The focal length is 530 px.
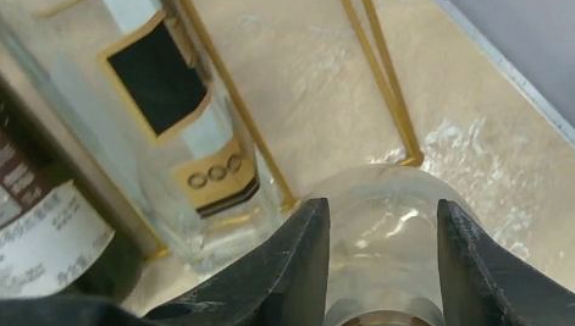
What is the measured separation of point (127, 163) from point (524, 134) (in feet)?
0.795

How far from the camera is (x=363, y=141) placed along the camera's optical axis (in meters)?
0.354

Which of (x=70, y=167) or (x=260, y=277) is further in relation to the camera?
(x=70, y=167)

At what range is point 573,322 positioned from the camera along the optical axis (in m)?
0.065

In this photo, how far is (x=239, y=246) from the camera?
320 mm

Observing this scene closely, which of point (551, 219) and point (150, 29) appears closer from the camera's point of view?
point (150, 29)

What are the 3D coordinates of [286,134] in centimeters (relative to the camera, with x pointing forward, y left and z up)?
(36.6, -0.1, 1.9)

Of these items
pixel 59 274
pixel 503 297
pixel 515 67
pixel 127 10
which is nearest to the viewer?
pixel 503 297

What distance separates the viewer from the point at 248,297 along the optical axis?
84mm

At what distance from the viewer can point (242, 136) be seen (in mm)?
289

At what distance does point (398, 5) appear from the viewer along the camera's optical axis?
36.8 cm

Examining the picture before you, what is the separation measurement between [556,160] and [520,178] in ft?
0.090

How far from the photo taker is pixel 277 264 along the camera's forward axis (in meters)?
0.097

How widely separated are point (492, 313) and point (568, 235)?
0.287 metres

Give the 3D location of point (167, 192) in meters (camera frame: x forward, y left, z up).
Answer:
(0.286, 0.059, -0.015)

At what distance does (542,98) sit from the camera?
0.344 meters

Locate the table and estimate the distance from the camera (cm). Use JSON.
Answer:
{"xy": [523, 202], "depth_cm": 32.8}

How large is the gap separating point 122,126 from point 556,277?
267mm
